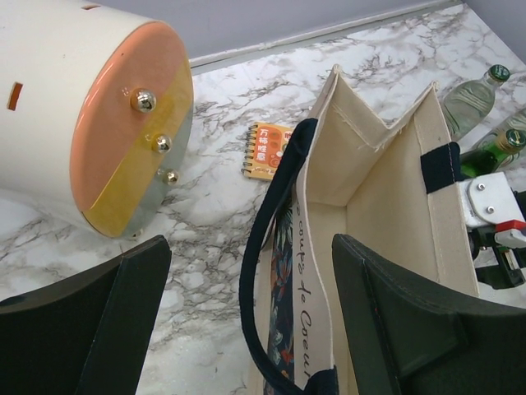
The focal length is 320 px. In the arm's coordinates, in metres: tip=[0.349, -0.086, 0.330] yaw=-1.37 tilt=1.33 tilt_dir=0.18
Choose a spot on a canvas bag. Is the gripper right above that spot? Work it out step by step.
Canvas bag: pixel (362, 178)
Spot straight below the gripper: (236, 318)
Gap right in the picture ≈ 0.152 m
Gap up in the picture ≈ 0.156 m
Picture right, in the arm's axes = (cos(yaw), sin(yaw)) = (cos(-1.37), sin(-1.37)) = (0.199, -0.980)
Picture up, in the arm's axes = (-sin(yaw), cos(yaw)) = (0.980, 0.199)
Move = gap right × picture right + gap up × picture up = 0.152 × (0.199, -0.980) + 0.156 × (0.980, 0.199) = (0.183, -0.118) m
New position = tip + move = (0.349, -0.086) + (0.183, -0.118) = (0.532, -0.204) m
Length of the move = √(0.183² + (-0.118)²) = 0.218 m
Lined up (within 0.02 m)? 0.218 ≥ 0.02, so no
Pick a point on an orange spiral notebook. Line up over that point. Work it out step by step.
Orange spiral notebook: pixel (267, 139)
Spot straight below the gripper: (236, 318)
Gap right in the picture ≈ 0.040 m
Gap up in the picture ≈ 0.278 m
Picture right, in the arm's axes = (cos(yaw), sin(yaw)) = (cos(-1.37), sin(-1.37)) = (0.199, -0.980)
Picture up, in the arm's axes = (-sin(yaw), cos(yaw)) = (0.980, 0.199)
Move = gap right × picture right + gap up × picture up = 0.040 × (0.199, -0.980) + 0.278 × (0.980, 0.199) = (0.280, 0.016) m
New position = tip + move = (0.349, -0.086) + (0.280, 0.016) = (0.629, -0.070) m
Length of the move = √(0.280² + 0.016²) = 0.280 m
Lined up already (within 0.02 m)? 0.280 ≥ 0.02, so no
